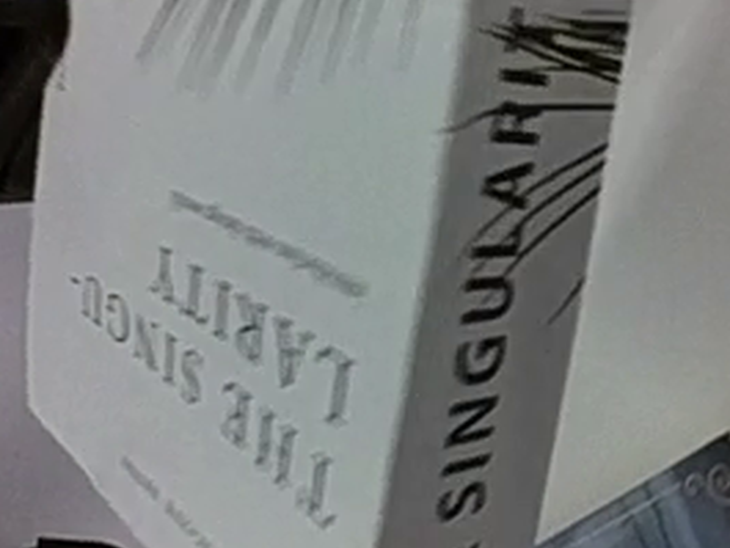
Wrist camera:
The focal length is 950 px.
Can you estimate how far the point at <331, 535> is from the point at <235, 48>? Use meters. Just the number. 0.089
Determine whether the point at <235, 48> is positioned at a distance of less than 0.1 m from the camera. No.
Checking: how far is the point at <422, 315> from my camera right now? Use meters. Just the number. 0.137
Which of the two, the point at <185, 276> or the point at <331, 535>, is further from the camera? point at <185, 276>
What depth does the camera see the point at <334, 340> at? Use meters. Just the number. 0.153
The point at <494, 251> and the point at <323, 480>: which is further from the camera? point at <323, 480>
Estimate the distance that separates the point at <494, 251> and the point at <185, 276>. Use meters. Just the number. 0.081
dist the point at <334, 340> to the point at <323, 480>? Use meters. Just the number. 0.025
